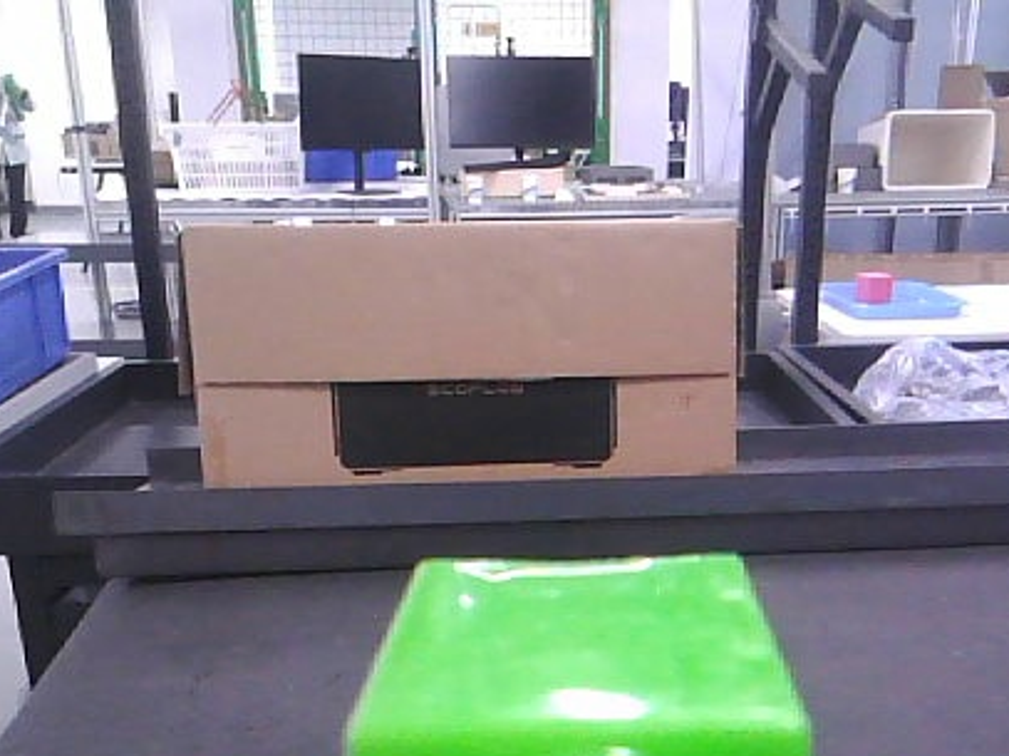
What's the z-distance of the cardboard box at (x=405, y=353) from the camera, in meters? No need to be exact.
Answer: Approx. 0.98 m.
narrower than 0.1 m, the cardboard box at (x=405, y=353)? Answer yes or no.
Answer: No.
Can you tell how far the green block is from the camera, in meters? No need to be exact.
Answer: Approx. 0.09 m.
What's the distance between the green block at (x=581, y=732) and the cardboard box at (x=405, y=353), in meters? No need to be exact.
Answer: Approx. 0.92 m.
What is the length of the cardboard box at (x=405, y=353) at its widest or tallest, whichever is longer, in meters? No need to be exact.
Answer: Approx. 0.43 m.
